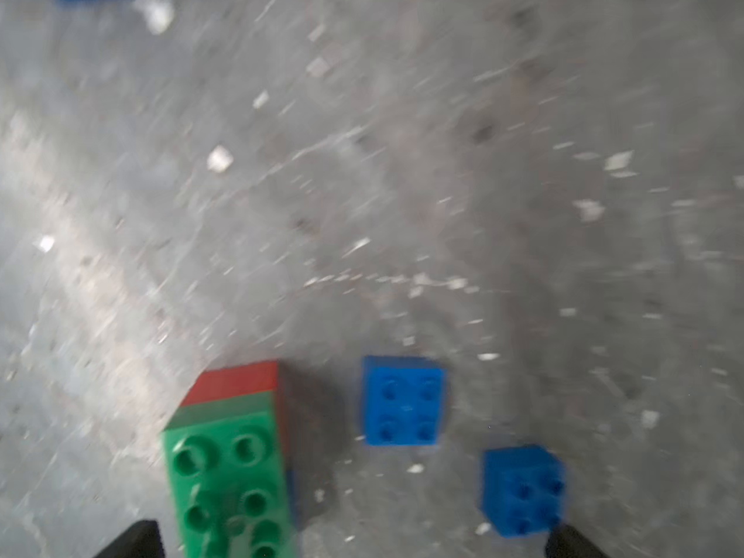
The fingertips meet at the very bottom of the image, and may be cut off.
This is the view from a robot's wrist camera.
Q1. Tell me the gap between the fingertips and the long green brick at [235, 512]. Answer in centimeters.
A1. 4.4 cm

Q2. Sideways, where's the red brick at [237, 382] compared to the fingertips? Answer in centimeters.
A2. left: 4.6 cm

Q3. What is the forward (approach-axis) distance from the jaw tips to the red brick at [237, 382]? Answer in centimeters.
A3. 5.9 cm

